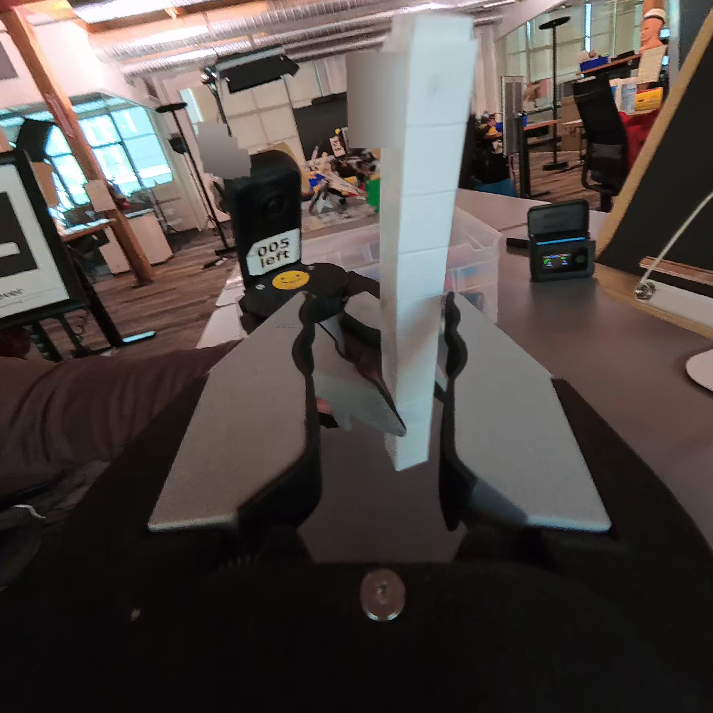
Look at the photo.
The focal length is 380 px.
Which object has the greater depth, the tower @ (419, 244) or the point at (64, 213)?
The point at (64, 213)
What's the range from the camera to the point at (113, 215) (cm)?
460.7 centimeters
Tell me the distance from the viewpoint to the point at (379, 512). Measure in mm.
256 millimeters
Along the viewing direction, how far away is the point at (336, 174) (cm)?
154.6 centimeters
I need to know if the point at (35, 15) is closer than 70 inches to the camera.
No
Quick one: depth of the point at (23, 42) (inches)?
150.1 inches
